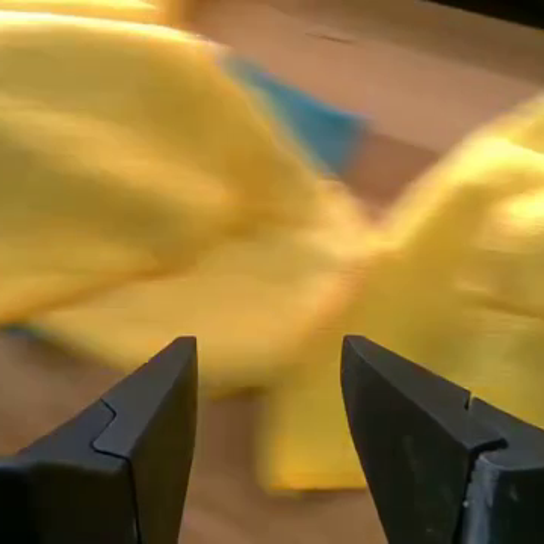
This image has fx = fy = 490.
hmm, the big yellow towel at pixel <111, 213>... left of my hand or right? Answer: Left
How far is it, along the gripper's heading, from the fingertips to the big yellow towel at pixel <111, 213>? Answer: Around 2.6 in
